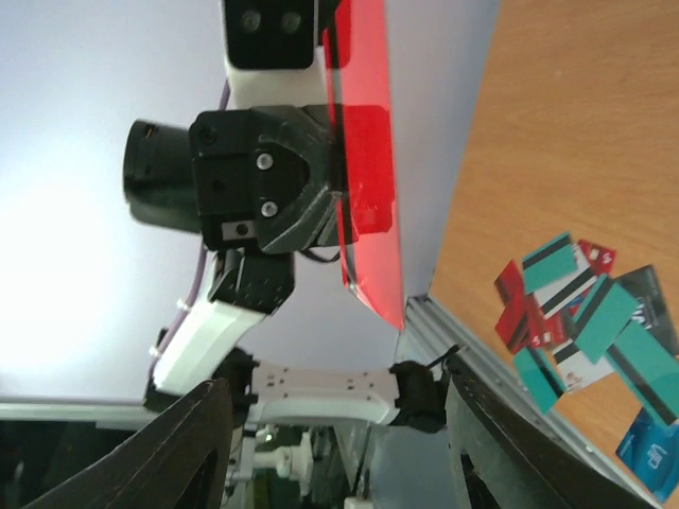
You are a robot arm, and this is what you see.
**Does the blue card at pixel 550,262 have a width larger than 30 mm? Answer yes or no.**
yes

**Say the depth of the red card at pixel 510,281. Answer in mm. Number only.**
589

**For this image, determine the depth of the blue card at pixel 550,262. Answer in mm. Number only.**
520

